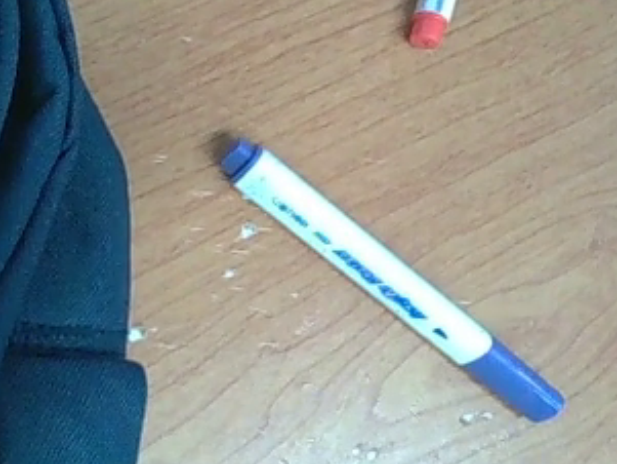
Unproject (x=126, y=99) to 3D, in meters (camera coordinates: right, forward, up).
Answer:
(-0.049, 0.213, 0.036)

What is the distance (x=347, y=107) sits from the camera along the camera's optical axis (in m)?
0.24

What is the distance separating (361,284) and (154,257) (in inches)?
2.36

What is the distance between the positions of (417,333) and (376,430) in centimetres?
3.0

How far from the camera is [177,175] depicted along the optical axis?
216 mm

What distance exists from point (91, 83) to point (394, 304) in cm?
10.4

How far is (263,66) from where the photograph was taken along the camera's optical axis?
23.0 cm

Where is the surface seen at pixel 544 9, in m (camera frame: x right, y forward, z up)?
(0.074, 0.272, 0.071)

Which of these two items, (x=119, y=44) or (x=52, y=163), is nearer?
(x=52, y=163)

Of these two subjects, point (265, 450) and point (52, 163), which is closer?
point (52, 163)

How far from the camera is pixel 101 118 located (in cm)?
19.6

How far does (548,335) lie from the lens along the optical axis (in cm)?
26.0

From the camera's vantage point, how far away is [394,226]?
0.24m

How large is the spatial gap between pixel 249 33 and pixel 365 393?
10.7 cm

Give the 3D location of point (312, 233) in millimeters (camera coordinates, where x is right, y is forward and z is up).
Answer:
(0, 224, 0)

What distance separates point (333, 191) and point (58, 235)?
0.09 m

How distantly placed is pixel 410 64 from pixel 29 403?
15.4cm

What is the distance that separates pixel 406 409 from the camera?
9.37 inches

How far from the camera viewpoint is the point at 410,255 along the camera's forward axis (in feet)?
0.80

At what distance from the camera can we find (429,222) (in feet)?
0.81
